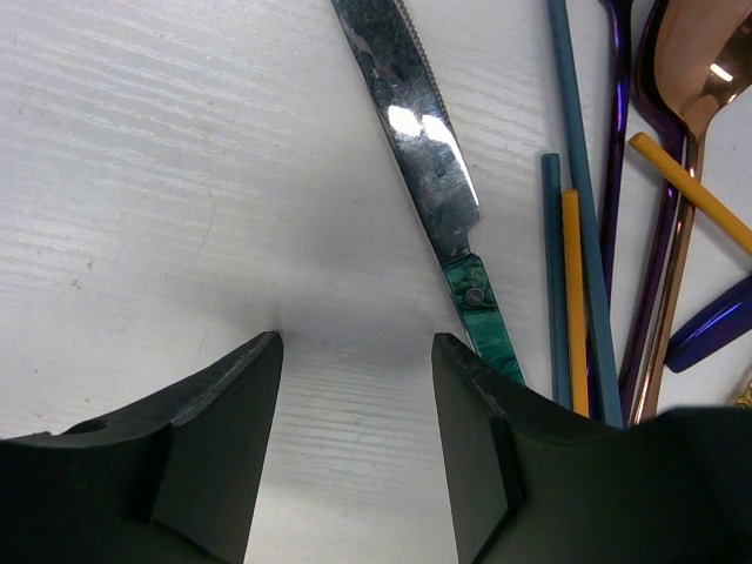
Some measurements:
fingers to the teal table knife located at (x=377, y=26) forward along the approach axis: 39 mm
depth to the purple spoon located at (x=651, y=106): 123 mm
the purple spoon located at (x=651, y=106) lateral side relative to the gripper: right
